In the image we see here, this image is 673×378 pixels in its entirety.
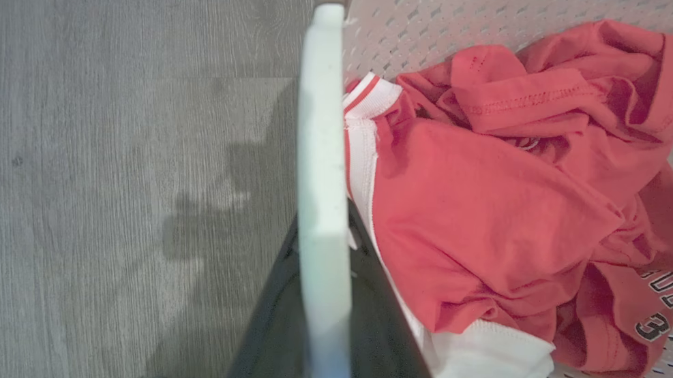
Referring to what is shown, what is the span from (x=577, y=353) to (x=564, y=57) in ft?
0.552

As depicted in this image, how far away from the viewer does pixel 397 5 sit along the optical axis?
140 millimetres

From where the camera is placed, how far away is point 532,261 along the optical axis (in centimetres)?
17.7

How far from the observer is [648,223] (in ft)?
0.711

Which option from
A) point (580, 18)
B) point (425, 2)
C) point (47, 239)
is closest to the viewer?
point (425, 2)

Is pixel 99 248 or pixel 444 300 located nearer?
pixel 444 300

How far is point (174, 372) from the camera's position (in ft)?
1.158

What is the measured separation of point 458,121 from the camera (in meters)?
0.188

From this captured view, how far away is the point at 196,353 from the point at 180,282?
7.7 centimetres

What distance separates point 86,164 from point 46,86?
0.293 ft

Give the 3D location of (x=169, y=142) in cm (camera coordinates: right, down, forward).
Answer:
(-17.3, -4.8, 34.4)

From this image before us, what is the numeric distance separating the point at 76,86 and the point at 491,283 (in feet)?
1.338

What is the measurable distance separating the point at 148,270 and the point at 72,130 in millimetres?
162

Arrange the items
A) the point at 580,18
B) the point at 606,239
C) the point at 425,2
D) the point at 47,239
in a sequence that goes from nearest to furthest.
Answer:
the point at 425,2
the point at 580,18
the point at 606,239
the point at 47,239

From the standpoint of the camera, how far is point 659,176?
8.55 inches

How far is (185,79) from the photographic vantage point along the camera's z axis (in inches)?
13.57

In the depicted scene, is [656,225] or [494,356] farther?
[656,225]

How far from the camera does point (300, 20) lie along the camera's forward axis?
36.7 centimetres

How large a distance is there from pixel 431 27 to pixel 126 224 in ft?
1.102

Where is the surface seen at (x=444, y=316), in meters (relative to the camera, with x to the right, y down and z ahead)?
(0.058, 0.069, 0.184)

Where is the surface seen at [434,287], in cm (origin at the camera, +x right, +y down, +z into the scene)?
(5.1, 5.1, 17.7)

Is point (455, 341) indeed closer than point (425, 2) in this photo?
No

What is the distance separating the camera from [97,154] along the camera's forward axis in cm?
33.2
